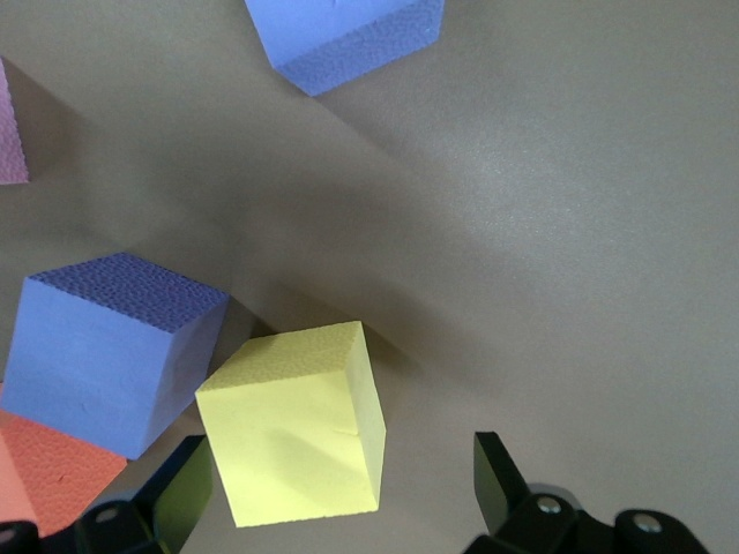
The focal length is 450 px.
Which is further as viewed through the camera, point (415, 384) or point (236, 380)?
point (415, 384)

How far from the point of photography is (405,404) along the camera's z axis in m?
0.227

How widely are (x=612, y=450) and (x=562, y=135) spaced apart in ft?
0.515

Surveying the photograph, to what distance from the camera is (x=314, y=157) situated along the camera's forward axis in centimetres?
20.5

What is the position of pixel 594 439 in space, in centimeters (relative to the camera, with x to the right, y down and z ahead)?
(11.2, 8.1, 22.3)

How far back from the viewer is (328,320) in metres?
0.221

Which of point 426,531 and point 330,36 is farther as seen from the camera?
point 426,531

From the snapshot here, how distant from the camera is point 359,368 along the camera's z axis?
19.2cm

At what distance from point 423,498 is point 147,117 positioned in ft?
0.775

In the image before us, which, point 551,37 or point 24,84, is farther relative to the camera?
point 24,84

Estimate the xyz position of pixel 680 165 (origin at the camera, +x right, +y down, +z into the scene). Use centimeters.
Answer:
(13.4, -4.9, 19.3)

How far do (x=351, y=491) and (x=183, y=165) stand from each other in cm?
16.3

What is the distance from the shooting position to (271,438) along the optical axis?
0.561 ft

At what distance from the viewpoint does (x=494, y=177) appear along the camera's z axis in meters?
0.200

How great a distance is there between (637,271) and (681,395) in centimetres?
6.7

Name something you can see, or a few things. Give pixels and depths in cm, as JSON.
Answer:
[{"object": "yellow block", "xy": [295, 440], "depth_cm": 17.0}]

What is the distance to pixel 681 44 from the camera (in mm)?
183

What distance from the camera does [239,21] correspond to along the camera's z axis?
19.5 cm
